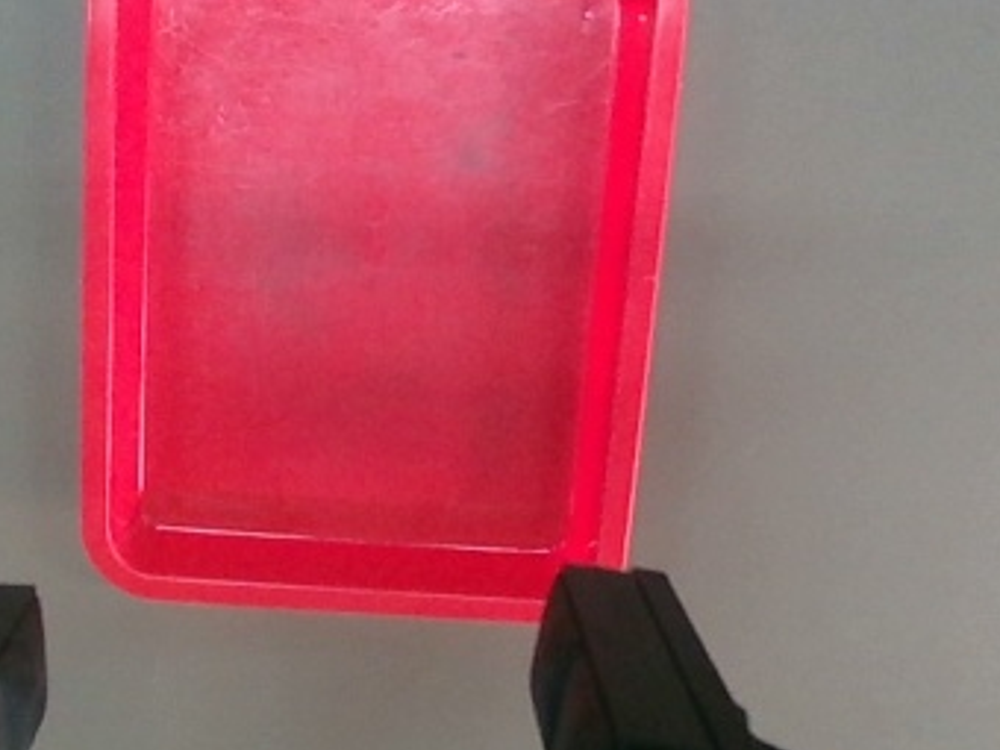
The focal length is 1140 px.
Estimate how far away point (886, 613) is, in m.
0.581
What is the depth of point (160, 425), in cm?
56.7
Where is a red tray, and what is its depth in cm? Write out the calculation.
Position in the image: (380, 130)
Endpoints: (85, 243), (655, 277)
Span in pixels = √((655 − 85)² + (277 − 243)²) = 571 px
Real span ≈ 26.2 cm
Depth = focal length × real span / span in pixels = 1140 × 26.2 / 571 = 52.3 cm
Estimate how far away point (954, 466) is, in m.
0.565
